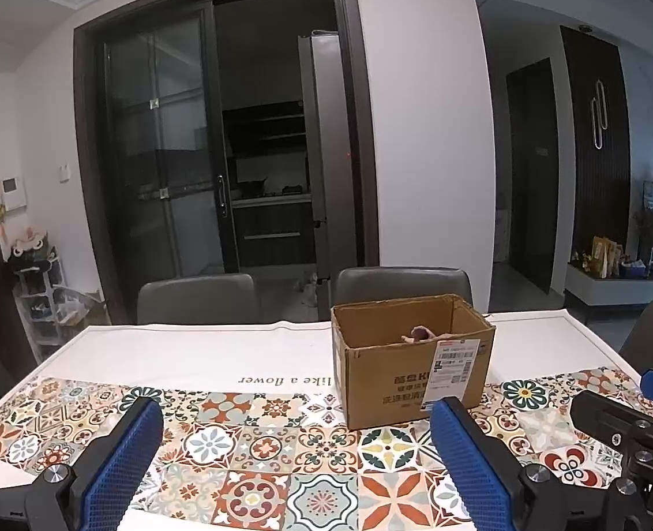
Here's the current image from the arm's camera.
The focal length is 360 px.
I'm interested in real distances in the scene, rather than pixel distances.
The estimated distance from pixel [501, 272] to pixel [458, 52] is 2.56 m.
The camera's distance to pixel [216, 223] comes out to 1.78 m.
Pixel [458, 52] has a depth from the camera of 1.36 m.
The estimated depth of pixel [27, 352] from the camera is 1.58 m.
